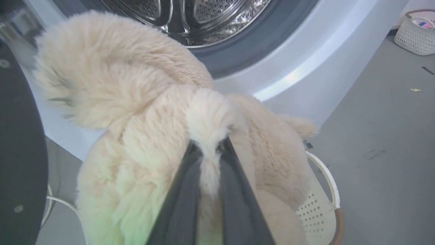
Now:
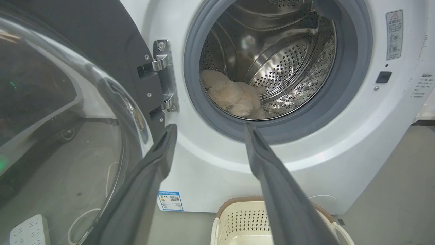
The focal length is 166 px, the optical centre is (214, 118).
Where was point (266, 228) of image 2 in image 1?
hidden
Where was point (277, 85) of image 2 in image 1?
[230, 0]
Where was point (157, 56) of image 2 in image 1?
out of view
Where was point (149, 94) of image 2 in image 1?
out of view
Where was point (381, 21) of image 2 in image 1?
out of view
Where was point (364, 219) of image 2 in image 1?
[334, 138]
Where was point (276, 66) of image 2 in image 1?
out of view
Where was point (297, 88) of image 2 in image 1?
[255, 0]
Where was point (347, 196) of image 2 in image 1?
[319, 120]
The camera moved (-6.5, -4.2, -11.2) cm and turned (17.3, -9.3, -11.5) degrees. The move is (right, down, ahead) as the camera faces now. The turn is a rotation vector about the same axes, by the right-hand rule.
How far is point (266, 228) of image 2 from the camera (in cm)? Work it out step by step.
Match in image 1: hidden, so can't triangulate
Depth ≈ 49.9 cm
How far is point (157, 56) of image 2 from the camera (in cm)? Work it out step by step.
Match in image 1: out of view, so can't triangulate
Depth ≈ 29.4 cm
